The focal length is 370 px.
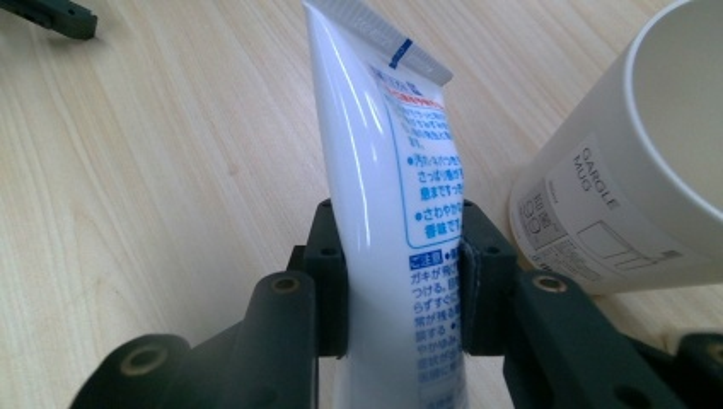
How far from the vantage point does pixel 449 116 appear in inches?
7.85

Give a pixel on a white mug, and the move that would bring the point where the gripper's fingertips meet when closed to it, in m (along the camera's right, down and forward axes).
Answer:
[623, 171], offset (0.058, -0.015, -0.019)

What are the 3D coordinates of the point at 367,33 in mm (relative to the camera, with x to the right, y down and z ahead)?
(2, -40, 87)

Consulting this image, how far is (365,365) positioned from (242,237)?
119 mm

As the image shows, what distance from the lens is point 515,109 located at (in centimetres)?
20.0

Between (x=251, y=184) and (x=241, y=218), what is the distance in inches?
0.74

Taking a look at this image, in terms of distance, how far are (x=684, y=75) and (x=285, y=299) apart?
0.462 ft

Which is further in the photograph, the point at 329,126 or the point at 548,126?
the point at 548,126

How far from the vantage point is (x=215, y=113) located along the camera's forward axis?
0.684 ft

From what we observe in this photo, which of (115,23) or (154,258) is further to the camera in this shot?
(115,23)

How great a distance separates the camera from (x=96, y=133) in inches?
8.20

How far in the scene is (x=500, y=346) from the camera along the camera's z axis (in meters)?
0.081

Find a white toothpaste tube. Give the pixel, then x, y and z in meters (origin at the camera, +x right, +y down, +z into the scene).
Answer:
[384, 171], at (0.005, -0.007, 0.078)

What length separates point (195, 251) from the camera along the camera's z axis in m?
0.181

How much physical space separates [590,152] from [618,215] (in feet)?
0.062

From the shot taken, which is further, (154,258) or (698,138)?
(154,258)

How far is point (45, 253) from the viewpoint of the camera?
0.184m

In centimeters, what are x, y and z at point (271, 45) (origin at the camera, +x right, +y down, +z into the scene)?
(-5.3, -9.5, 22.1)

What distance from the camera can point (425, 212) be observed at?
79 millimetres
